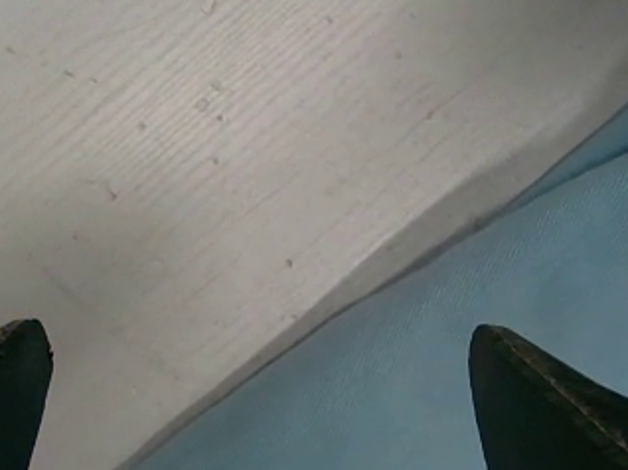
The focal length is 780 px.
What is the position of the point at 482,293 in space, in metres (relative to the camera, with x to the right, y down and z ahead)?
(0.061, 0.021, 0.282)

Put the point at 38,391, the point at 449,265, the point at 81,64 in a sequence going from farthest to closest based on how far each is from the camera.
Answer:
the point at 449,265 > the point at 81,64 > the point at 38,391

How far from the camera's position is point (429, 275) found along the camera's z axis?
0.912ft

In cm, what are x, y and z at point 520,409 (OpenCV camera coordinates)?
(3.1, 2.7, 11.8)

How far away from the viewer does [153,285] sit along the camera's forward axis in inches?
10.04

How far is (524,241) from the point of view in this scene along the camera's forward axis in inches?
11.25

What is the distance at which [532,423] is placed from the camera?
0.113 meters

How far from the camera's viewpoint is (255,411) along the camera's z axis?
264 mm

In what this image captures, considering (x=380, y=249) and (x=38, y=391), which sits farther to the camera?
(x=380, y=249)

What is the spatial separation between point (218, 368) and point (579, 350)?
0.136 metres

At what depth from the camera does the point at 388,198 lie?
0.901ft

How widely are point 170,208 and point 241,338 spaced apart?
50mm

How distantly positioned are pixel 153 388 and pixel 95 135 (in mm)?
85

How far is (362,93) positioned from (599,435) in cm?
19.5

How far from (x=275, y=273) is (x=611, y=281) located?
12.9cm

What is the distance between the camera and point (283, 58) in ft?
0.867

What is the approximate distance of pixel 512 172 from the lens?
0.287 m

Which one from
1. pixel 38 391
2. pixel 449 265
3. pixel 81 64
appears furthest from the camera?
pixel 449 265

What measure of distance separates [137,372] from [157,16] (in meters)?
0.117

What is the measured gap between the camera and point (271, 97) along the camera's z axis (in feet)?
0.864

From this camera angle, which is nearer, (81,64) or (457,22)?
(81,64)

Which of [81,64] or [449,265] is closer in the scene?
[81,64]

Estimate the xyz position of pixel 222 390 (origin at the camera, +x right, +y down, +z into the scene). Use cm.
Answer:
(-3.1, 5.3, 26.1)
